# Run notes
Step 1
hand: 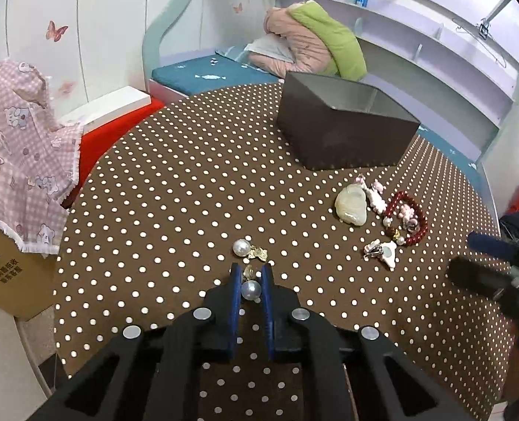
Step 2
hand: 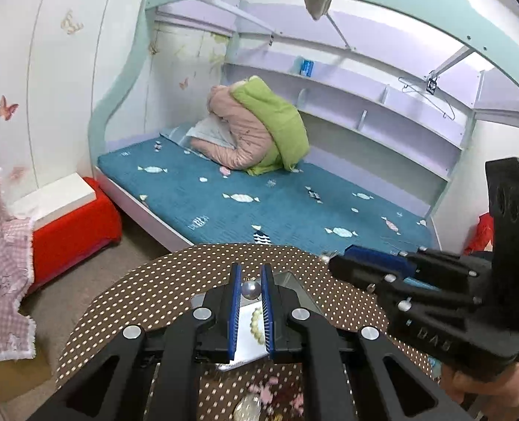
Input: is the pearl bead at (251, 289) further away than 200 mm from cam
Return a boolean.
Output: False
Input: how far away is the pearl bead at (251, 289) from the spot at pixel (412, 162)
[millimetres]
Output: approx 1634 mm
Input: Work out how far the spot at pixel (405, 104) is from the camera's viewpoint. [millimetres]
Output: The depth is 1163 mm.
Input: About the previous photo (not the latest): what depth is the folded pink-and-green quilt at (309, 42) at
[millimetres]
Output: It's roughly 981 mm from the lens.
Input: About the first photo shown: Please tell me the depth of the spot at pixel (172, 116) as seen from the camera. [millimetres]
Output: I'd say 245 mm.
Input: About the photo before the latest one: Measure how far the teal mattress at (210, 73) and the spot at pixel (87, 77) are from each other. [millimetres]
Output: Close to 711 mm.
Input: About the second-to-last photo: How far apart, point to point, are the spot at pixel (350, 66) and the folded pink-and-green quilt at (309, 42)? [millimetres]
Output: Looks like 279 mm.
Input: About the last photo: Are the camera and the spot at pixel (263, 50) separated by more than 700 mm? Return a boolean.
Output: True
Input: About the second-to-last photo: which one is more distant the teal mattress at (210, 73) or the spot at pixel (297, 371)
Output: That would be the teal mattress at (210, 73).
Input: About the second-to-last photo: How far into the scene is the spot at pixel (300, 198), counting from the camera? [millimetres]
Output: About 189 mm.
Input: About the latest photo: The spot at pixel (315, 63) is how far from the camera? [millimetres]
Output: It's 1364 mm away.
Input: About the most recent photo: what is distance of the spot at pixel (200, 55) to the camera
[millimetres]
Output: It's roughly 1384 mm from the lens.
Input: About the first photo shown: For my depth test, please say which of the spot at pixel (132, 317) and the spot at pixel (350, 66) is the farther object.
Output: The more distant is the spot at pixel (350, 66).
